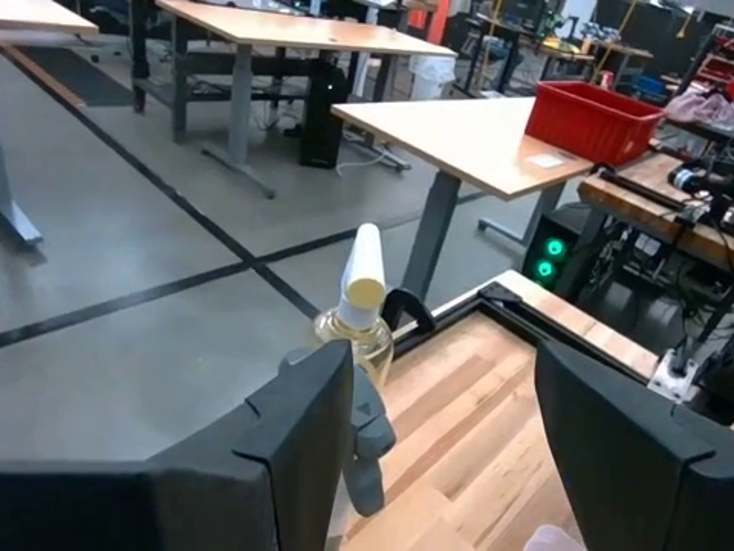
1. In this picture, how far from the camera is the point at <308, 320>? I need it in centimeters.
215.8 cm.
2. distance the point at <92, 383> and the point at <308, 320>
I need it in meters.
0.819 m.
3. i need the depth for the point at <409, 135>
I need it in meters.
1.722 m.
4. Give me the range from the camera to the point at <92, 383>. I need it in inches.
66.1 in.
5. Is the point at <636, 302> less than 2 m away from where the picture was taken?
No.
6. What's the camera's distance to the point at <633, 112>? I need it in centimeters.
217.9 cm.
